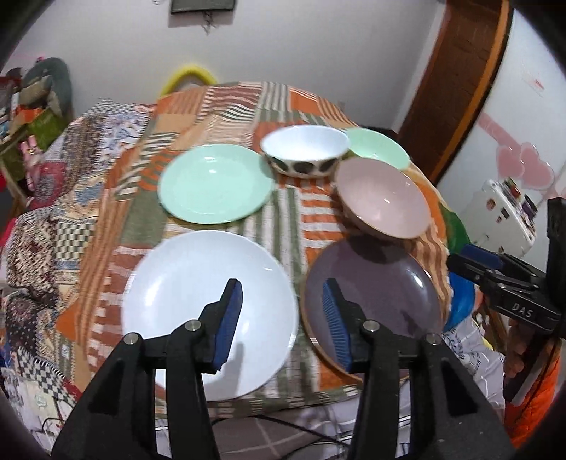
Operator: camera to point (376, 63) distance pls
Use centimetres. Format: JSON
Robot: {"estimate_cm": 137.9}
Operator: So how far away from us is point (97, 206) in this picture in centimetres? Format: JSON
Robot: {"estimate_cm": 40.0}
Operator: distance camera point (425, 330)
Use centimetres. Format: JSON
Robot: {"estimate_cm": 20.8}
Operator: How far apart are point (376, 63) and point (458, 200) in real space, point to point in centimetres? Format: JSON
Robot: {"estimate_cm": 134.6}
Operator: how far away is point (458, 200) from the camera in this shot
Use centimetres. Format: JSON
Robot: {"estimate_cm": 108.0}
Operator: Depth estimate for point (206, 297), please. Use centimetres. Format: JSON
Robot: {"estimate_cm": 22.2}
